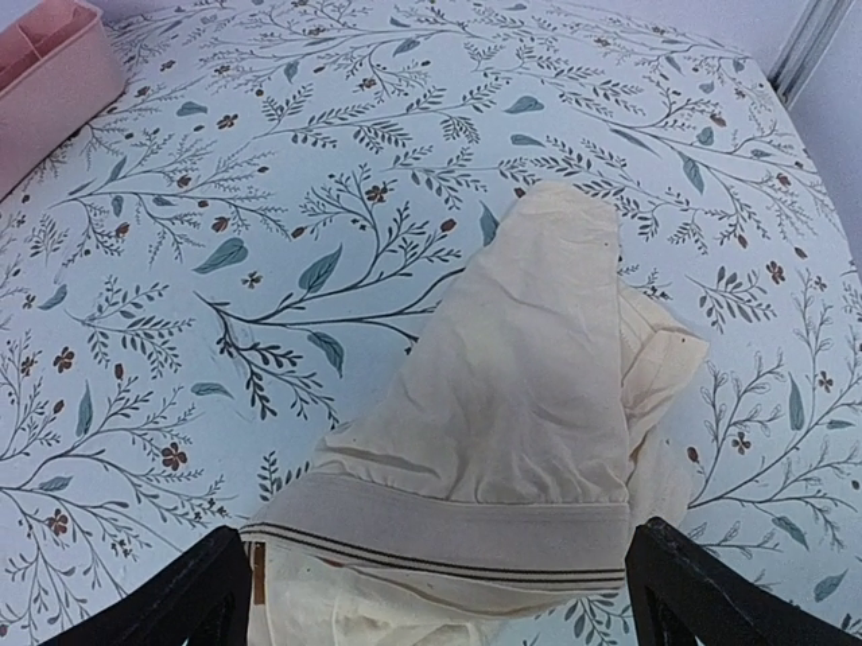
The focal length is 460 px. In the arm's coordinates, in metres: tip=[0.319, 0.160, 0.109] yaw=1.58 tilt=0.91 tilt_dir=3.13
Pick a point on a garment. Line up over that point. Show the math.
Garment: pixel (486, 497)
Going straight down, the gripper lands at: (434, 546)
Offset right in the image ≈ 0.022 m
Offset up in the image ≈ 0.019 m
Image right, in the arm's axes = (cos(yaw), sin(yaw)) = (cos(1.58), sin(1.58)) = (-0.009, 1.000)
Image up, in the arm's axes = (-sin(yaw), cos(yaw)) = (-1.000, -0.009)
Move = offset right × image right + offset up × image up = 0.022 × (-0.009, 1.000) + 0.019 × (-1.000, -0.009) = (-0.019, 0.022) m
New position = tip + move = (0.319, 0.160) + (-0.019, 0.022) = (0.300, 0.182) m
Length of the move = √((-0.019)² + 0.022²) = 0.029 m
Lined up to begin with (within 0.02 m)? 0.029 ≥ 0.02, so no
